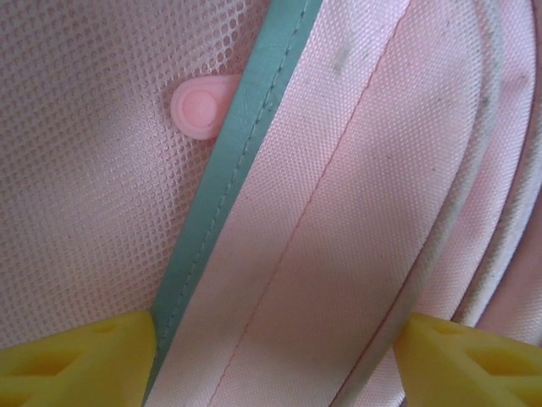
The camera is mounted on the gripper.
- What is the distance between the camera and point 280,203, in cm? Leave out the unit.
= 8.5
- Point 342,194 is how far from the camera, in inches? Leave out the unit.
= 3.4
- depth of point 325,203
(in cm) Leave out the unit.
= 8.7
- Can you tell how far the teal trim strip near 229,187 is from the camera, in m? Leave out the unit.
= 0.081
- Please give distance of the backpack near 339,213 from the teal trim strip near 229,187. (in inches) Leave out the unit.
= 1.2
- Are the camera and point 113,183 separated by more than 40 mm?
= yes
